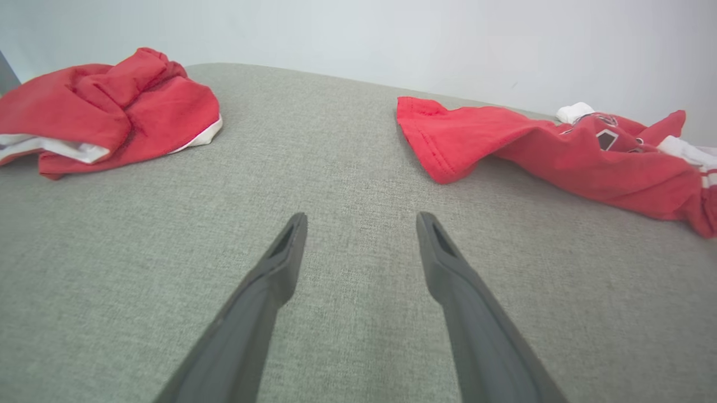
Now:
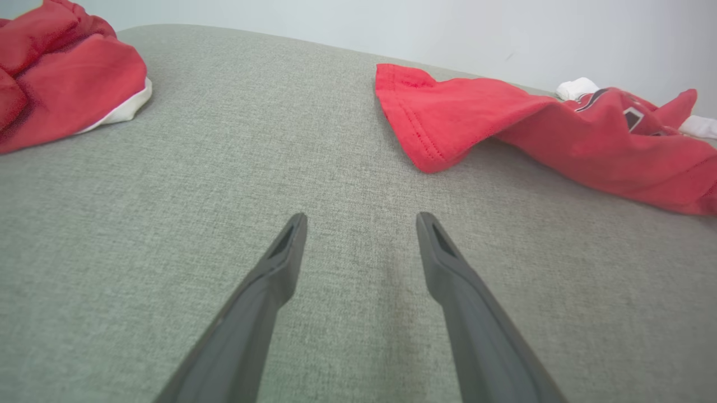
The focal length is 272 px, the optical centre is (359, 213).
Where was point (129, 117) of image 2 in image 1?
[207, 141]
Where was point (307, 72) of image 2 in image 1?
[340, 104]
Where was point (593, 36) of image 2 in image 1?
[591, 64]
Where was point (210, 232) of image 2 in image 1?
[280, 225]
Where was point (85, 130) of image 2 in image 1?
[176, 150]
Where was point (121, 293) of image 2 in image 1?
[220, 266]
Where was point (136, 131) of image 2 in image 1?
[214, 152]
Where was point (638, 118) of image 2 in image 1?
[614, 138]
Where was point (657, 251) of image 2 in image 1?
[637, 247]
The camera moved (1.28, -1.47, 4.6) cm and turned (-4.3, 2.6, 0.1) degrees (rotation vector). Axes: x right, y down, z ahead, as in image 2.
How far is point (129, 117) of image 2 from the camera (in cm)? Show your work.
In image 1: (207, 141)
Lens distortion: too large to triangulate
Depth ~ 17.6 cm
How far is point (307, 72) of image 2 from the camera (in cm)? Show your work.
In image 1: (340, 104)
Lens distortion: small
With the camera's turn undone = (340, 104) rotated by (4.3, -2.6, -0.1) degrees = (326, 79)
Shift in x = 326 - 307 = 19 px
Pixels from centre = 326 - 359 = -33 px
Depth = (focal length * move right - pixels from centre * move ahead) / shift = (272 * 1.28 - (-33) * 4.6) / 19 = (348.16 - (-151.8)) / 19 = 499.96 / 19 = 26.3 cm
